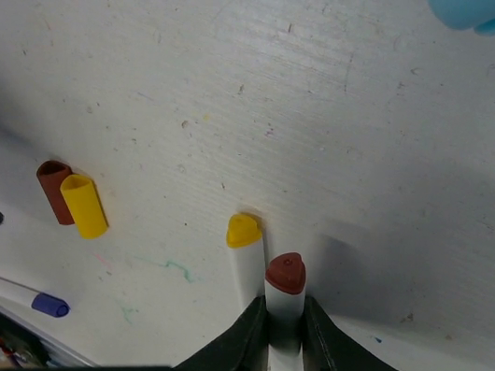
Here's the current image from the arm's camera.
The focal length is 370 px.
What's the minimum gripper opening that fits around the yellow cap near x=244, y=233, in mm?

11 mm

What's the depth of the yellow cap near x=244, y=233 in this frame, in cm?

13.0 cm

